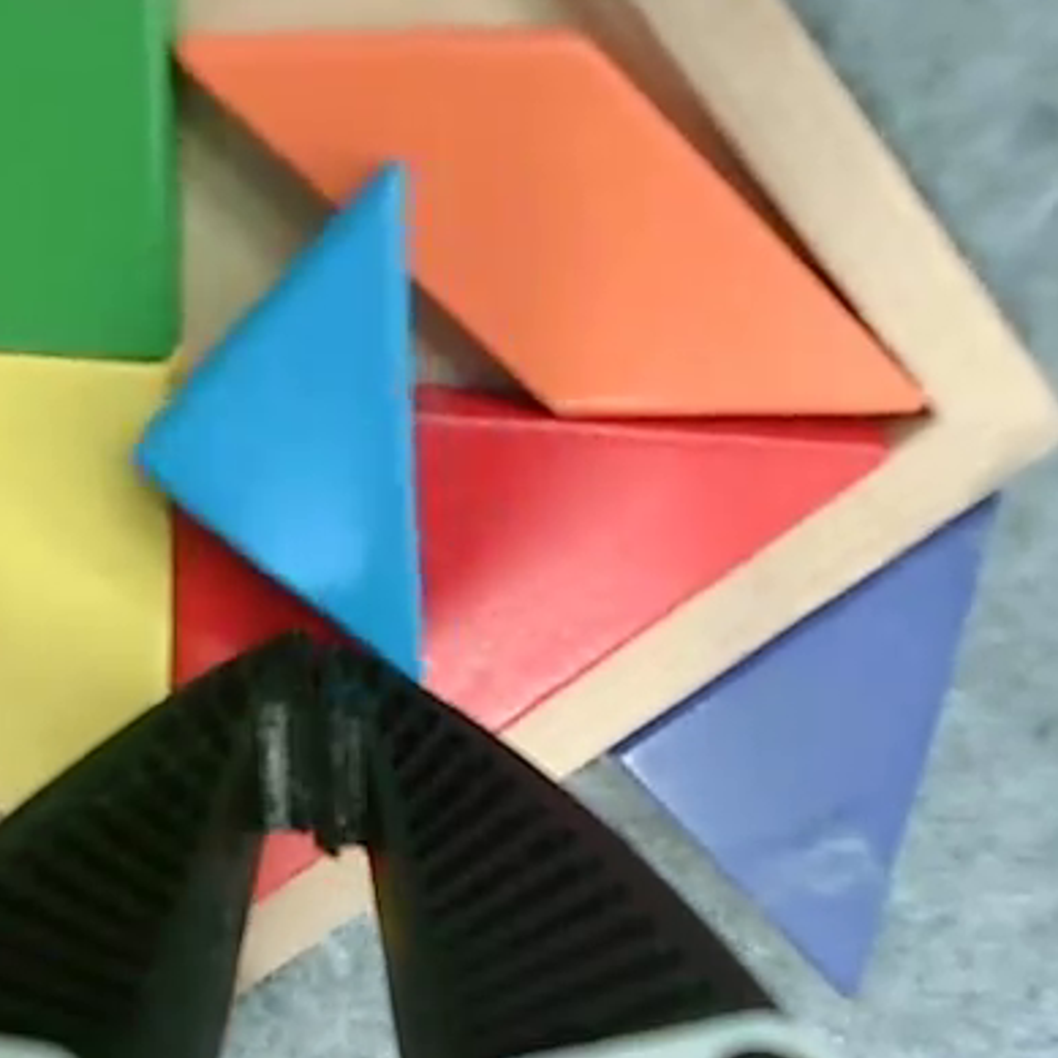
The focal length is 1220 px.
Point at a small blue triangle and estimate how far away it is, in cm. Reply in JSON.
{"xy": [300, 431], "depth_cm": 10.9}
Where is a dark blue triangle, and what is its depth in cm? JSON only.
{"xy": [830, 743], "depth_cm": 13.0}
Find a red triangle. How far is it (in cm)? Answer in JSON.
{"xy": [640, 512], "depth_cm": 11.8}
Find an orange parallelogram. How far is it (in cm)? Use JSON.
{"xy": [586, 213], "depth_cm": 10.8}
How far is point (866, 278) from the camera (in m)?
0.111
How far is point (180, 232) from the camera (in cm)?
11.5
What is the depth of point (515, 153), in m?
0.106
